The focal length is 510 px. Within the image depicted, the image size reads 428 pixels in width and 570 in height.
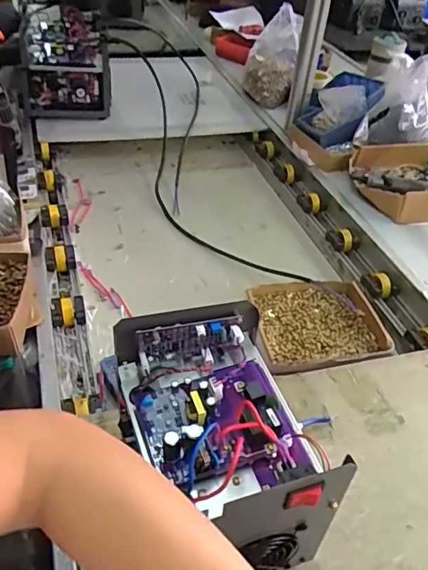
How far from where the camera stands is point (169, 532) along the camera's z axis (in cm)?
26.9

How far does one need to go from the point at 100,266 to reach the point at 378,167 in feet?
2.171

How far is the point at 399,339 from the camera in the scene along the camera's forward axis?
0.867m

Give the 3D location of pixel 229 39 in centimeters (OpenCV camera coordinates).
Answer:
(5.3, -85.9, 182.8)

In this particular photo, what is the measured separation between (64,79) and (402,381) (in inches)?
45.47

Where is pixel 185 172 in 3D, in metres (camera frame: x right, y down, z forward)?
(-0.077, -0.304, 1.403)

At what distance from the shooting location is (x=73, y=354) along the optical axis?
79.0 cm

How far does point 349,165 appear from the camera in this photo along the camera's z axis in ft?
3.881

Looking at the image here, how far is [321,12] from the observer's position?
116.3cm

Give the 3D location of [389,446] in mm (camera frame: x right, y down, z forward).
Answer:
(222, 205, 644)

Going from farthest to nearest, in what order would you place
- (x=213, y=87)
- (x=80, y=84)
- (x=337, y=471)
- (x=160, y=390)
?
(x=213, y=87), (x=80, y=84), (x=160, y=390), (x=337, y=471)

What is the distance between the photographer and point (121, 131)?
1436mm

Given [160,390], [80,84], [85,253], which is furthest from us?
[80,84]

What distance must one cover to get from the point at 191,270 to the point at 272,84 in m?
0.676

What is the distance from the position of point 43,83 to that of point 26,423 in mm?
1326

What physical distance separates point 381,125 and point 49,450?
109.8 centimetres

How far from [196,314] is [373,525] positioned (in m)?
0.307

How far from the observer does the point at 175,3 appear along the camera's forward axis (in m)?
2.484

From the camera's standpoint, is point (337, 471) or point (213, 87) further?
point (213, 87)

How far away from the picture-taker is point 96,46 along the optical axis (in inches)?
57.29

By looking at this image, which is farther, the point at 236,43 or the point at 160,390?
the point at 236,43

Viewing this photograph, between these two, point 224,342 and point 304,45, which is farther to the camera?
point 304,45

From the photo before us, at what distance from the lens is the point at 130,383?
54.1 centimetres
